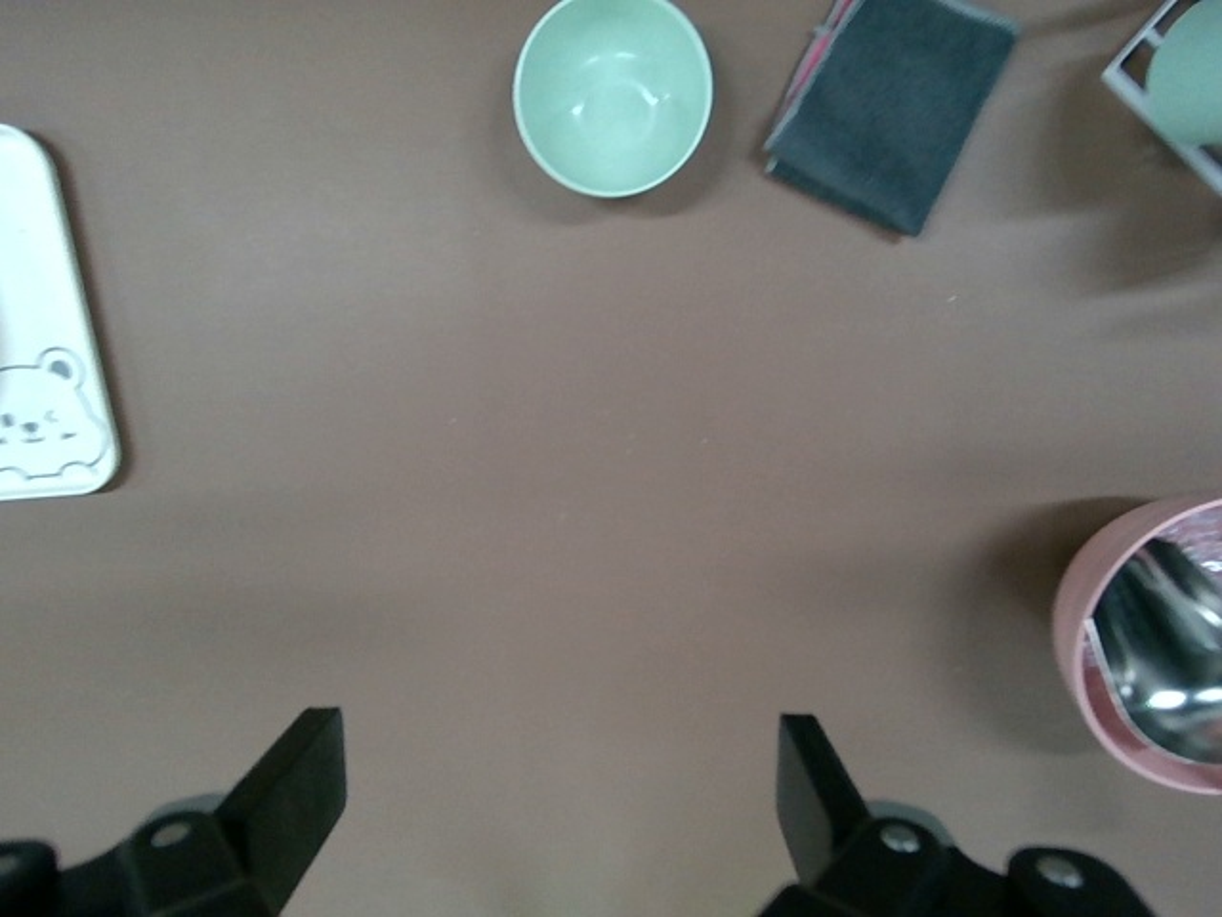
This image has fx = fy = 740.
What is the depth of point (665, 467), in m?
0.542
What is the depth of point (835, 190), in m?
0.479
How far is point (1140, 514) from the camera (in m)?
0.494
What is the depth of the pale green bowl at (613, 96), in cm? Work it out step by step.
Physical span ≈ 12.4 cm
Edge pixels: (512, 99), (713, 99)
Span in pixels = 713 - 512 = 201 px
Depth = focal length × physical span / span in pixels = 740 × 12.4 / 201 = 45.7 cm
